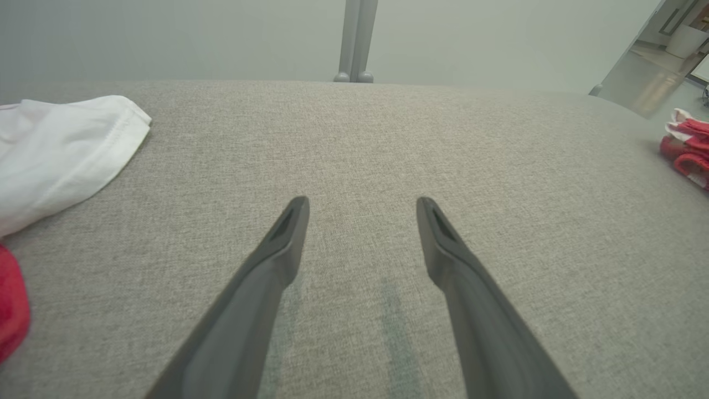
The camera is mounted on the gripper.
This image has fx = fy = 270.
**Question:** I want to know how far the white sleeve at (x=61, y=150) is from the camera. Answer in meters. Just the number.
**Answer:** 0.132

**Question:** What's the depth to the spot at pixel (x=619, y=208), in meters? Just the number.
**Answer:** 0.210

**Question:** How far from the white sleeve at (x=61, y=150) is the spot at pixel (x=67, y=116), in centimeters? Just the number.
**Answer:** 2.8

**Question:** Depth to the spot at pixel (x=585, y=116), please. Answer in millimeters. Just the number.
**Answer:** 346

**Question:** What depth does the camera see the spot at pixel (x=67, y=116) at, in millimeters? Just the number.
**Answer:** 146

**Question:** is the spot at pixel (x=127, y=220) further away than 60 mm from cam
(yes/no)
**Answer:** yes

